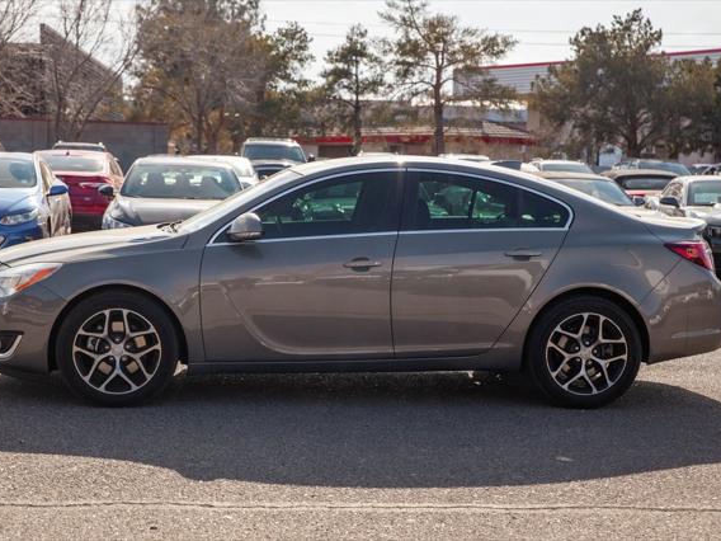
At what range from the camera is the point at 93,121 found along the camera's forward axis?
141ft

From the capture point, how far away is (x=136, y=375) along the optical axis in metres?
6.62

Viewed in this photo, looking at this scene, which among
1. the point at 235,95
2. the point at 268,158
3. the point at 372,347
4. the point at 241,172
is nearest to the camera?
the point at 372,347

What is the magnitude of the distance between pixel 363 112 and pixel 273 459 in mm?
53254

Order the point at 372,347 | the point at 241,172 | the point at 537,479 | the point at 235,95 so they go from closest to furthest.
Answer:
the point at 537,479 < the point at 372,347 < the point at 241,172 < the point at 235,95

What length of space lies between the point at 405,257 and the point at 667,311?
1.70 m

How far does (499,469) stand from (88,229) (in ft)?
49.5

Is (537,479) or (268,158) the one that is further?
(268,158)

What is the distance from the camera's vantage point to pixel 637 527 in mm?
4757

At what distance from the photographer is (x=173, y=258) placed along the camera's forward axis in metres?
6.66

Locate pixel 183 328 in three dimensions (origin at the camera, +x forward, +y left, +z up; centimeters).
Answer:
(664, 106, -35)

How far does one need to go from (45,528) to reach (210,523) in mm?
671

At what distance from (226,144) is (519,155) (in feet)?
56.4

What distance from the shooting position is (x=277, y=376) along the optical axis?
7755 mm

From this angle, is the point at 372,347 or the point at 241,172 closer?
the point at 372,347

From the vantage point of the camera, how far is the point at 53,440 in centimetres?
589

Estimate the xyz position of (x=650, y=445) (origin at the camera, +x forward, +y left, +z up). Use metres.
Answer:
(6.16, -1.60, -0.96)

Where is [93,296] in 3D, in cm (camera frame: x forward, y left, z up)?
(660, 159, -16)

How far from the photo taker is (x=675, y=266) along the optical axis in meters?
7.05

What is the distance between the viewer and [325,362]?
6791 mm

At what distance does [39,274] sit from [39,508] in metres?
2.16

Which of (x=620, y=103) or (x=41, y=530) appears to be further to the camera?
(x=620, y=103)

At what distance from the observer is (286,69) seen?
62421 millimetres
